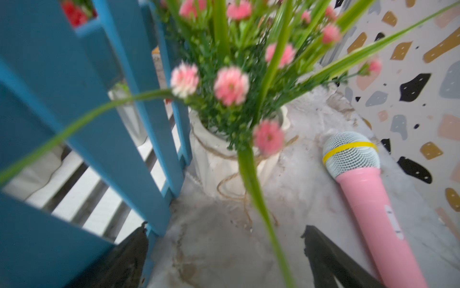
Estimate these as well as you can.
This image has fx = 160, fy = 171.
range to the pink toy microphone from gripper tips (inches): 5.8
